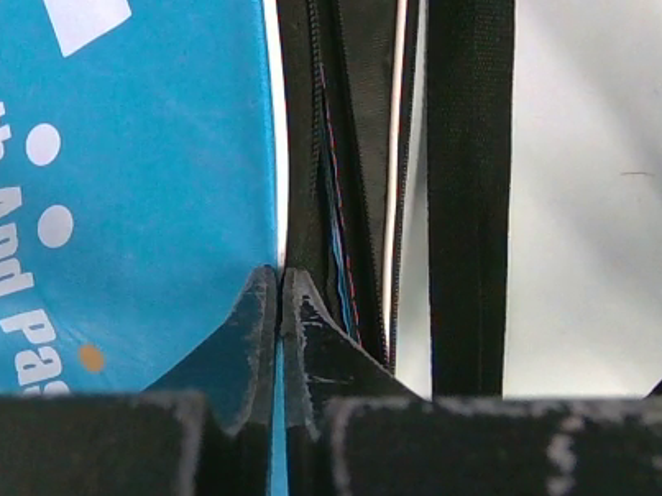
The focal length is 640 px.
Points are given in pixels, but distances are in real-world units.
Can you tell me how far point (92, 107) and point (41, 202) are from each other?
31 millimetres

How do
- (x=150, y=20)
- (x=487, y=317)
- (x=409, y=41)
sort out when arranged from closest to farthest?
(x=150, y=20) → (x=409, y=41) → (x=487, y=317)

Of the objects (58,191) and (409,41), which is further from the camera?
(409,41)

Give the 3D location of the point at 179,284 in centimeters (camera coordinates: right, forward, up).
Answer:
(-4.0, 16.5, -0.9)

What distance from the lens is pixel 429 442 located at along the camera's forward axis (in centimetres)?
3.3

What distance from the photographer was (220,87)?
0.159m

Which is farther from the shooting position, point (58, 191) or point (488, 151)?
point (488, 151)

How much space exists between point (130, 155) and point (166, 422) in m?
0.141

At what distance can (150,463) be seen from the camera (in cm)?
3.2

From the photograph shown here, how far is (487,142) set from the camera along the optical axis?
0.833 ft

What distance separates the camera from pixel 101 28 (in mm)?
161

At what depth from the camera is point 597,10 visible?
0.884 feet

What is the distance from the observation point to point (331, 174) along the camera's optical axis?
0.220 meters

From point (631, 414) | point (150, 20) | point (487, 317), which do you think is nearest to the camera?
point (631, 414)

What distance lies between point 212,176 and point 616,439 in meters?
0.138

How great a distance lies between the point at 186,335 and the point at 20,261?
5.4 centimetres

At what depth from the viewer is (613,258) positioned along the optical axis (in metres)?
0.284

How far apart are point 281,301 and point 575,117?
19.5 cm

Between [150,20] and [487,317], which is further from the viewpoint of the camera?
[487,317]

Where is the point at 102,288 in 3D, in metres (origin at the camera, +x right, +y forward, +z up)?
(-0.062, 0.170, -0.011)

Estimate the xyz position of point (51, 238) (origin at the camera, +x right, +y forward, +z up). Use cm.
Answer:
(-7.8, 17.1, 0.3)

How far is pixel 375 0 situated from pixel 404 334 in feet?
0.431

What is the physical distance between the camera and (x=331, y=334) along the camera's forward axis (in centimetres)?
10.4
